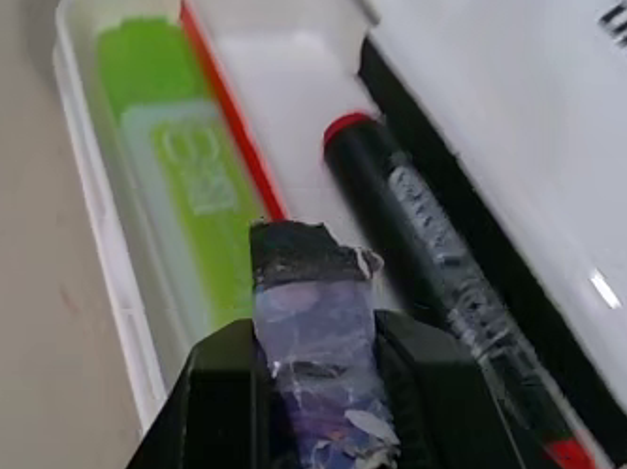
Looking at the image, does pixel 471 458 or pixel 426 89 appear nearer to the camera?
pixel 471 458

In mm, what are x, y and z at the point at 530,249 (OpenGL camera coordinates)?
(53, -4, -188)

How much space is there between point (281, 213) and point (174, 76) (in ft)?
0.173

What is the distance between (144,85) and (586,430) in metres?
0.134

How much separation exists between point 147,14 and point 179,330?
0.107 metres

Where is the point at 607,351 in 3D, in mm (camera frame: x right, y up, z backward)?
(65, -26, -169)

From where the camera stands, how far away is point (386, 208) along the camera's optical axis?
0.188m

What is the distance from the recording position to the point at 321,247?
0.097m

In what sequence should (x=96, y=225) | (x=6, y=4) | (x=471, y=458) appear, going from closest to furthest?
(x=471, y=458)
(x=96, y=225)
(x=6, y=4)

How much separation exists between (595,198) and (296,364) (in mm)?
121

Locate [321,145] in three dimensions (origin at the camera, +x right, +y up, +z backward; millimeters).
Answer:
(2, 26, -221)

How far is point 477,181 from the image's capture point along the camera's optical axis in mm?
203

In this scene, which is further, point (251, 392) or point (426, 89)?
point (426, 89)

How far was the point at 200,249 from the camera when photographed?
16.0cm

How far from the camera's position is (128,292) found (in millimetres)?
164

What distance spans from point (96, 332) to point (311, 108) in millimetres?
102

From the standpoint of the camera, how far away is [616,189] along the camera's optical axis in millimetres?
177

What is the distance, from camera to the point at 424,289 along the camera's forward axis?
17.5 cm

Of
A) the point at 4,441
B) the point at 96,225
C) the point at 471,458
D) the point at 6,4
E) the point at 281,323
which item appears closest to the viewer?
the point at 471,458

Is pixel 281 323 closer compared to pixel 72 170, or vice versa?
pixel 281 323

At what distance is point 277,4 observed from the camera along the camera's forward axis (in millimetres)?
240

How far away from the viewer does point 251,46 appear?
0.241 meters
